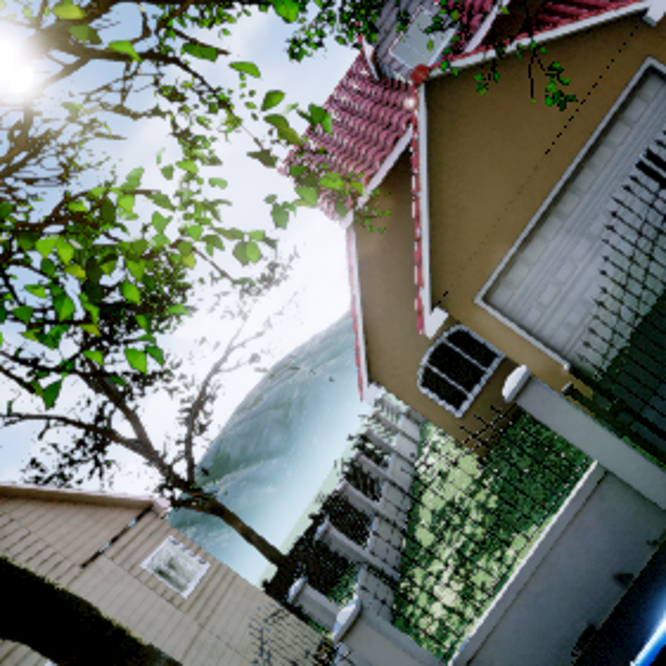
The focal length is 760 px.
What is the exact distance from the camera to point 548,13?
17.5 metres

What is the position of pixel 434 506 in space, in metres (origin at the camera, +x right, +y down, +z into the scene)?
(2.96, 4.64, 21.31)

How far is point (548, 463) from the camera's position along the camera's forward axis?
1382 cm

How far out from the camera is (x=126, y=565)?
20.2m

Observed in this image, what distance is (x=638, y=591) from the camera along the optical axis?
8.50m

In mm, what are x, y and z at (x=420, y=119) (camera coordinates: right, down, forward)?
(1531, -3629, 12360)

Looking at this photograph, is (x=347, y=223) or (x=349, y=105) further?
(x=349, y=105)

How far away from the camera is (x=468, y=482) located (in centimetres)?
1931

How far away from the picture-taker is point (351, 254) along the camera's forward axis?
18.8 meters

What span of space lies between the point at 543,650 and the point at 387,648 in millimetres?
1810

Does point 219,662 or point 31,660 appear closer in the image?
point 31,660

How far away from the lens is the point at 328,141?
21.7 m

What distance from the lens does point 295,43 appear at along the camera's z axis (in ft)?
40.3

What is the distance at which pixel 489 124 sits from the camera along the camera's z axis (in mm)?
12478

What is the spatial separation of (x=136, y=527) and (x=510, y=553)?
1219 centimetres

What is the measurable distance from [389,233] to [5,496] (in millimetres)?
11104

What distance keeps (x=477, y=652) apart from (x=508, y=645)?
0.37 meters

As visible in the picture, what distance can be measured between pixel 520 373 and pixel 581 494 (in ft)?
5.19

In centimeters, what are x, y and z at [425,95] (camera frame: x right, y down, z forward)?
(163, -409, 1249)

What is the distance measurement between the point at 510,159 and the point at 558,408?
5.54 m

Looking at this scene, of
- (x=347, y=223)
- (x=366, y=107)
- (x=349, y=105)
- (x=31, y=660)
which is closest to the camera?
(x=31, y=660)

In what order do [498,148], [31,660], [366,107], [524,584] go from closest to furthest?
1. [524,584]
2. [498,148]
3. [31,660]
4. [366,107]

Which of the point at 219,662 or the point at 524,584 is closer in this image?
the point at 524,584
